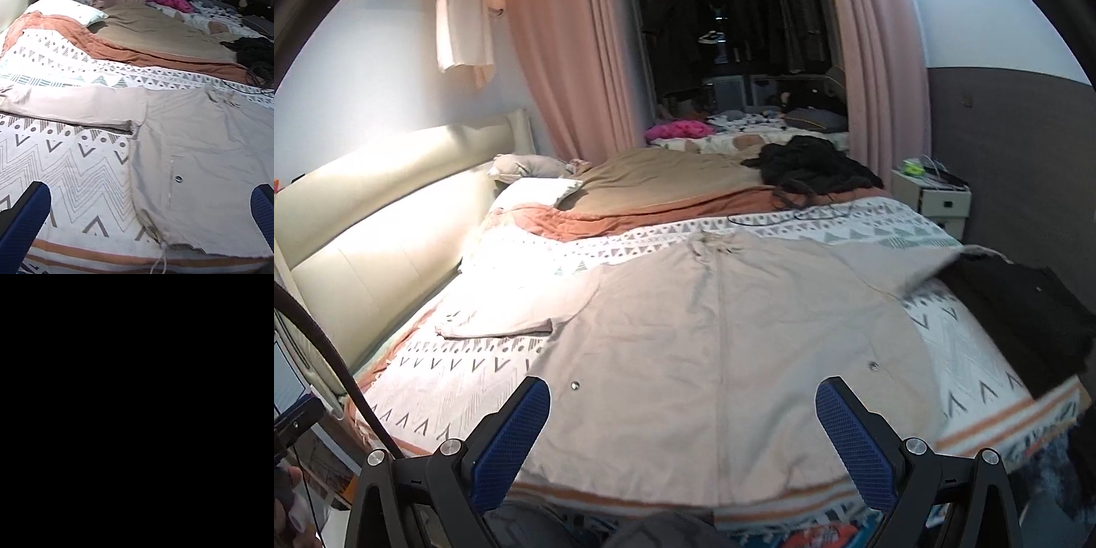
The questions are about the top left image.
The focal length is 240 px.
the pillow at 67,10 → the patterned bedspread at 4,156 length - 94.1 cm.
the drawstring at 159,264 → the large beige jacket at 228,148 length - 39.8 cm.
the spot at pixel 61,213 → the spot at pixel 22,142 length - 21.3 cm.
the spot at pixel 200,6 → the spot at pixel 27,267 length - 234.8 cm.
